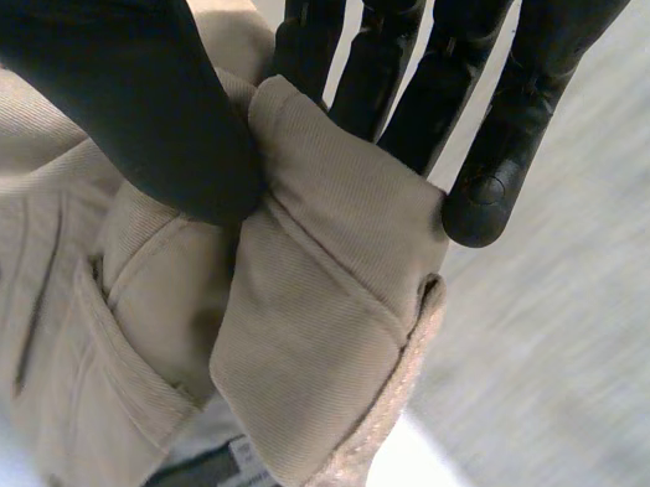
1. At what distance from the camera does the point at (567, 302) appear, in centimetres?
54.6
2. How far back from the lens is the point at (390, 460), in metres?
0.566
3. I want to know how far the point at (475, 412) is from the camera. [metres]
0.580
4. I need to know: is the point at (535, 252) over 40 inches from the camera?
nope
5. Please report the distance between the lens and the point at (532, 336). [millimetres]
559
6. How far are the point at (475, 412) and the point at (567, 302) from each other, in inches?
6.5
